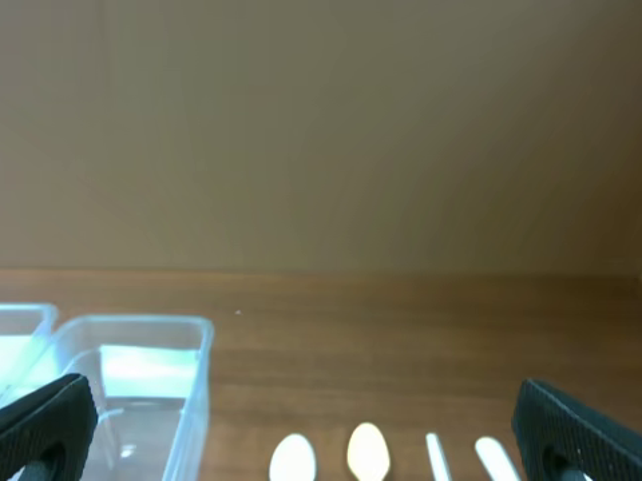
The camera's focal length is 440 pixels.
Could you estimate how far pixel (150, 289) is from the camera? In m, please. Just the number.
0.590
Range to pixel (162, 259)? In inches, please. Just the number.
25.2
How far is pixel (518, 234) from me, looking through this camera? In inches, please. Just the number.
25.3
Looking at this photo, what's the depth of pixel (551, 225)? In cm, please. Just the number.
63.6
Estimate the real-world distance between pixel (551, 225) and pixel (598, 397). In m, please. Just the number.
0.266
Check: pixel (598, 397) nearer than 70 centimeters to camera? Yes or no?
Yes
